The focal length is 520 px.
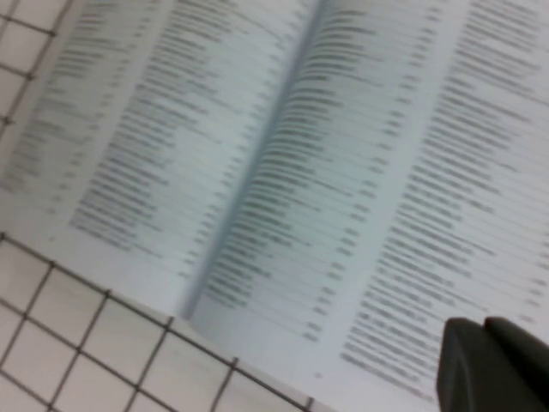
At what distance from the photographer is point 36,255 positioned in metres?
0.356

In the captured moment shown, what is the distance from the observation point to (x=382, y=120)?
0.308 metres

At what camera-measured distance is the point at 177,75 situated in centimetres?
35.2

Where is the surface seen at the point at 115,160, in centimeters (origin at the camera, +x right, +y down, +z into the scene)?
(-10.4, -3.8, 34.5)

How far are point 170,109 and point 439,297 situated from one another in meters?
0.207

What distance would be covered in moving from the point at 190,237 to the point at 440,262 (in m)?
0.148

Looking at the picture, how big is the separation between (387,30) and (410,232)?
0.419 feet

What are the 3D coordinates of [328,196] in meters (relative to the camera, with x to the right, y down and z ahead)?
(0.033, -0.012, 0.307)

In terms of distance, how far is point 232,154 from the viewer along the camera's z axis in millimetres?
333

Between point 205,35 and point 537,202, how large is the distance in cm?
23.1

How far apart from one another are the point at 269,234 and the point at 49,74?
21.1cm

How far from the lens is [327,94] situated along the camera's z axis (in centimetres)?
32.4

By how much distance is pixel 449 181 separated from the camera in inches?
11.46

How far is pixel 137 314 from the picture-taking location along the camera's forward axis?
1.073 ft

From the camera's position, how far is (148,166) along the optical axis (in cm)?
33.8

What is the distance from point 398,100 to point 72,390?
0.267 meters

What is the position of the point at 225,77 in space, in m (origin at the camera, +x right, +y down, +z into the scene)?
(-0.032, -0.093, 0.347)

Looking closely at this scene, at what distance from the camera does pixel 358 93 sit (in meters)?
0.318

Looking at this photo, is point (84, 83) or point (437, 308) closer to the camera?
point (437, 308)
